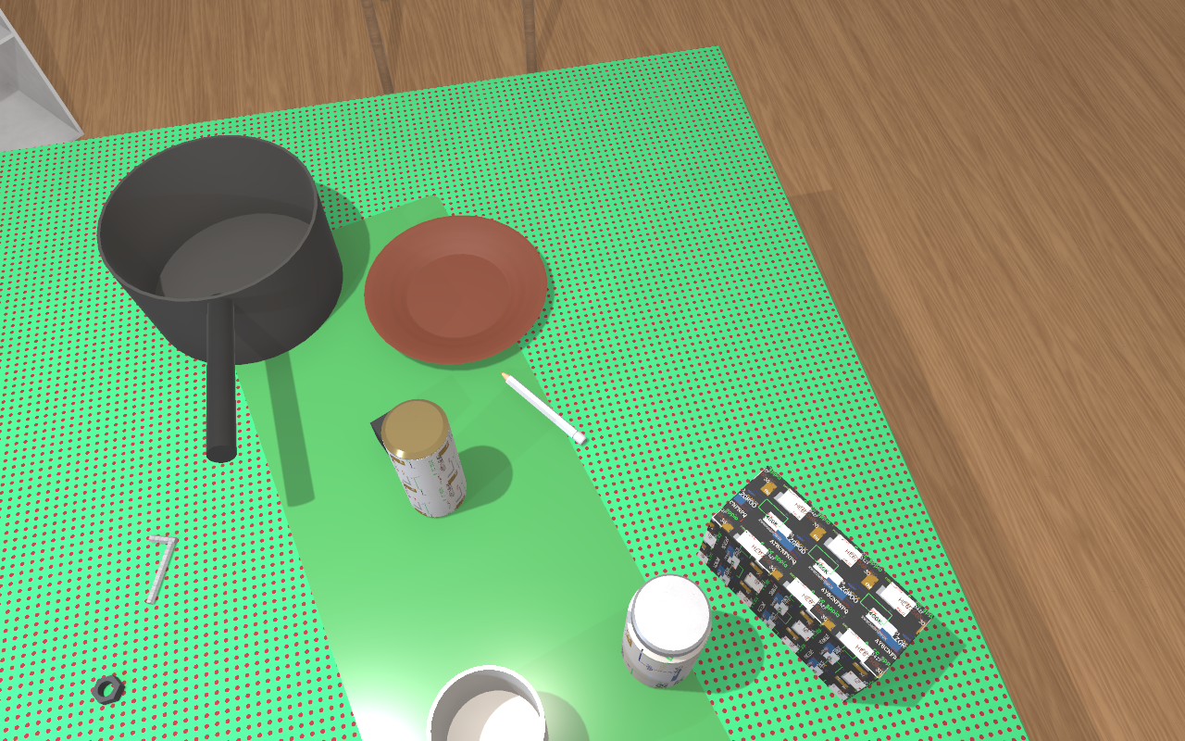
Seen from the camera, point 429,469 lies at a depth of 68.9 cm.
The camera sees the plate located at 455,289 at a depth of 90.3 cm.
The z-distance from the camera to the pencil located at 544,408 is 82.8 cm.
